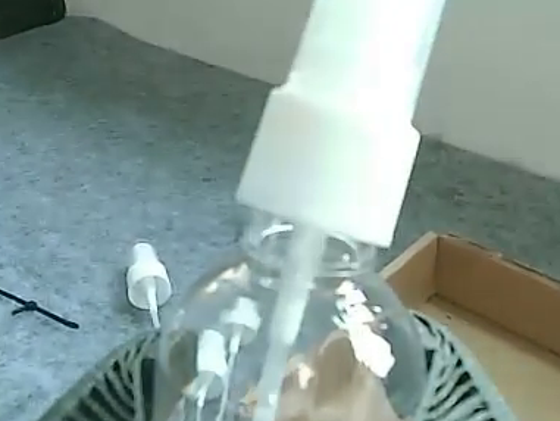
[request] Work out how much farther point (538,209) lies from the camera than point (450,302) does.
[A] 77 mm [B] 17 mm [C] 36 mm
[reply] A
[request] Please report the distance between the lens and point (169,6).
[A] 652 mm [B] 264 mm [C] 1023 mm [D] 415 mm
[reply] A
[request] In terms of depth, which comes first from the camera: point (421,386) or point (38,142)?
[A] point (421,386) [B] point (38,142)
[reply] A
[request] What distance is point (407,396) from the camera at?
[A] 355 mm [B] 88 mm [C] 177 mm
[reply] B
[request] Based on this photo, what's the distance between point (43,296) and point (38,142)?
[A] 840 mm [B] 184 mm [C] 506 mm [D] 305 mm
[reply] B
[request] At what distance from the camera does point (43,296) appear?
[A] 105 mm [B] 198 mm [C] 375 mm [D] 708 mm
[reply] C
